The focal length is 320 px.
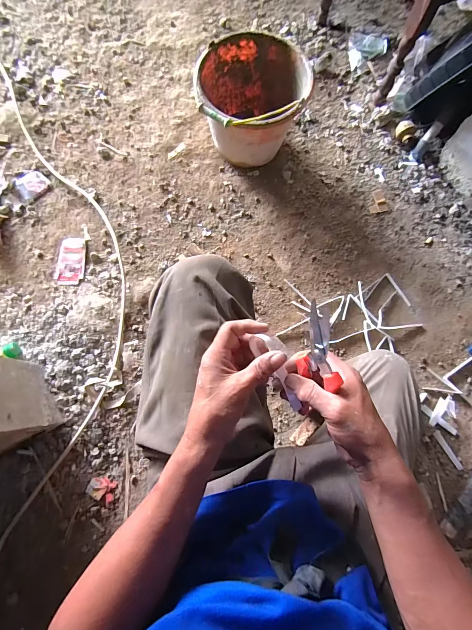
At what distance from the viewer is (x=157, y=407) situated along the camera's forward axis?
1.443 feet

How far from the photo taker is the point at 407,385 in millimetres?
636

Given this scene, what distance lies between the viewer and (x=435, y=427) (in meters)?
0.762

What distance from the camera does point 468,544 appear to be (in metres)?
0.696

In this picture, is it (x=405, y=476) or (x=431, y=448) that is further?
(x=431, y=448)

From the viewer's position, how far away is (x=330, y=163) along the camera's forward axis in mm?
914

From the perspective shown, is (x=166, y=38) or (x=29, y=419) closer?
(x=29, y=419)

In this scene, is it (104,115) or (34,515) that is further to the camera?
(104,115)

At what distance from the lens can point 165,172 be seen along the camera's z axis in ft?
2.947

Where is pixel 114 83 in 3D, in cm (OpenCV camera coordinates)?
(-36.5, -69.4, 96.4)

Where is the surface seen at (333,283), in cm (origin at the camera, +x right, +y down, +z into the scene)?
(25.6, -8.2, 84.5)

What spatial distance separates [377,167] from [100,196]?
773 millimetres

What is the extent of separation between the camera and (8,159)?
903 millimetres

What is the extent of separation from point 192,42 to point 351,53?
49.4 cm

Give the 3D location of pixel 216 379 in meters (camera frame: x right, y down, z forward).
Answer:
(-0.022, 0.071, 0.350)

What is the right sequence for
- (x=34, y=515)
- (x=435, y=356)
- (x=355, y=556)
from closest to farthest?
(x=355, y=556)
(x=34, y=515)
(x=435, y=356)

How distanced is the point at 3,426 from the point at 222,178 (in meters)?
0.759

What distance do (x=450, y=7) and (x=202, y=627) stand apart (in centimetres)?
161.0

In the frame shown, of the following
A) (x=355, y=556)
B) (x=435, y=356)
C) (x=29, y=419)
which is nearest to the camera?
(x=355, y=556)

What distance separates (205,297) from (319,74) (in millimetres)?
941

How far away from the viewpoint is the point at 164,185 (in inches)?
35.07

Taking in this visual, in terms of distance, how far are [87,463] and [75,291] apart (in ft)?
1.320

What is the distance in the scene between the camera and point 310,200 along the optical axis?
0.887 meters
